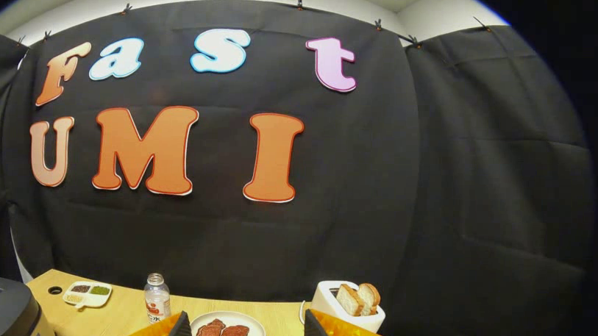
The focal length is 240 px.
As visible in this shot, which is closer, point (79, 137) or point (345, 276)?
point (79, 137)

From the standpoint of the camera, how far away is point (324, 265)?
0.75 meters

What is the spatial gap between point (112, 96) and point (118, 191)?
0.38 meters

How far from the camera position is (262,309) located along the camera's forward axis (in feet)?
1.93

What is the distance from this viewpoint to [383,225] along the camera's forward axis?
80.6 centimetres

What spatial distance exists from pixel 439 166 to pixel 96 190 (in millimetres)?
1184

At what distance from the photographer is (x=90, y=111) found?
1.780ft

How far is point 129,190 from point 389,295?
1.03 m

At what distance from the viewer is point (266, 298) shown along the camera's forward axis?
2.285 ft

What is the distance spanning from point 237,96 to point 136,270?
0.75 m

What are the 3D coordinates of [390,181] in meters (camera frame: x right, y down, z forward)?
(0.337, 0.044, 0.819)

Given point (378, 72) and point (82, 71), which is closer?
point (82, 71)

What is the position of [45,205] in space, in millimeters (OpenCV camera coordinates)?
(-915, 98, 475)

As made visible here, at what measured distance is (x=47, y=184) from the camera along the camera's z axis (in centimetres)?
47.8

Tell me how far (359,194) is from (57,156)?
1.08m

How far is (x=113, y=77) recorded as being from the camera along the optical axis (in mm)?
568

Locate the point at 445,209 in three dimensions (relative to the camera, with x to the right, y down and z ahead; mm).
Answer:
(518, 127, 690)

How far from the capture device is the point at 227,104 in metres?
0.69

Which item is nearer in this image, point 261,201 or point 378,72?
point 261,201

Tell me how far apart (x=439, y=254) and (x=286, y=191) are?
0.59 m

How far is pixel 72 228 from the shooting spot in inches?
20.28
